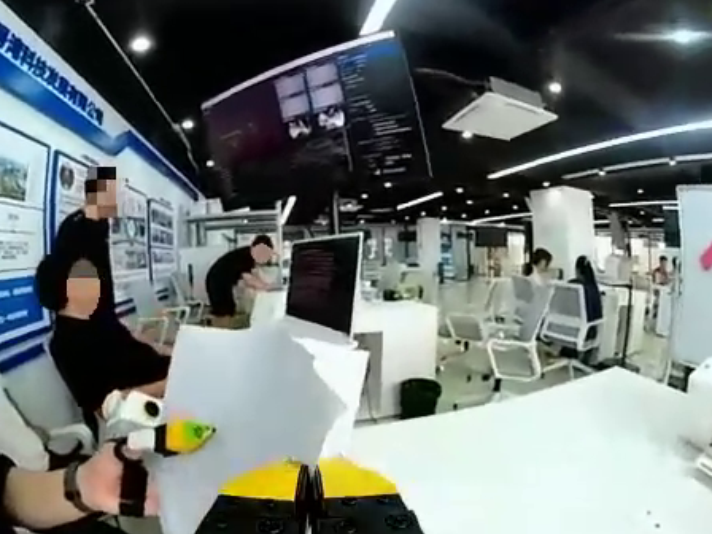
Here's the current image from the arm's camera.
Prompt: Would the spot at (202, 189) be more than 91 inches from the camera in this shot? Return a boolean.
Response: True

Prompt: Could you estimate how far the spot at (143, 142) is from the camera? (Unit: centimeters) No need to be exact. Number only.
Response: 283

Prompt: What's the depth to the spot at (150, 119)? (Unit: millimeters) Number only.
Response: 2874

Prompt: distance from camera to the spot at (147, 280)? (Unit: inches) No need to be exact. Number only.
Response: 113

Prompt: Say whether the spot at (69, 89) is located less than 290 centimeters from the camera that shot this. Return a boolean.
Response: True

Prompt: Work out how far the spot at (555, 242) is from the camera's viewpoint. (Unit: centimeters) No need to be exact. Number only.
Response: 568

